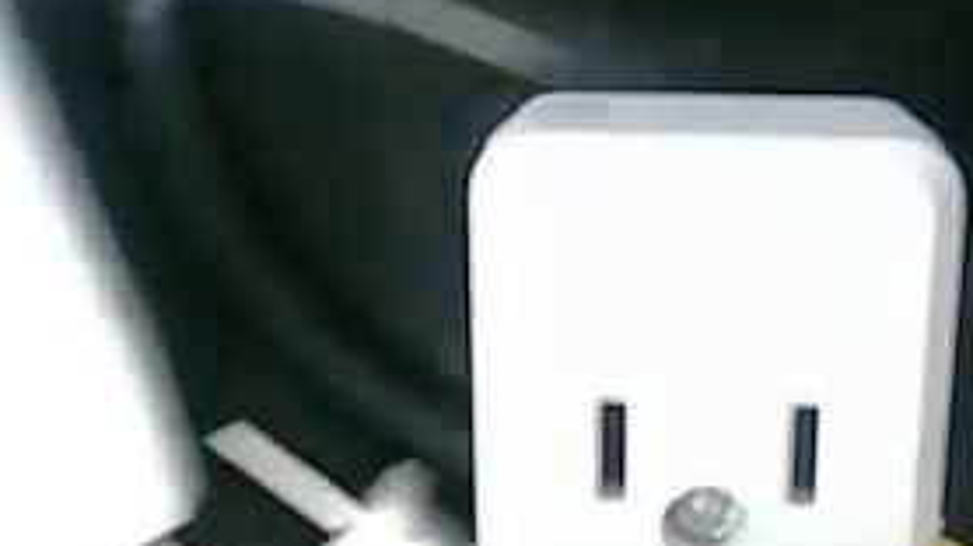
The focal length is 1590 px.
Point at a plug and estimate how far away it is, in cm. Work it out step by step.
Pixel: (715, 278)
Edge pixels: (477, 504), (939, 504)
Size in the image = 939 - 477 = 462 px
Actual size ≈ 3.0 cm
Distance = focal length · actual size / size in the image = 1590 · 3.0 / 462 = 10.3 cm
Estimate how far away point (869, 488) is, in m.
0.102
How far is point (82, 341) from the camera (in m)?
0.131
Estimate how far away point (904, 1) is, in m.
0.138
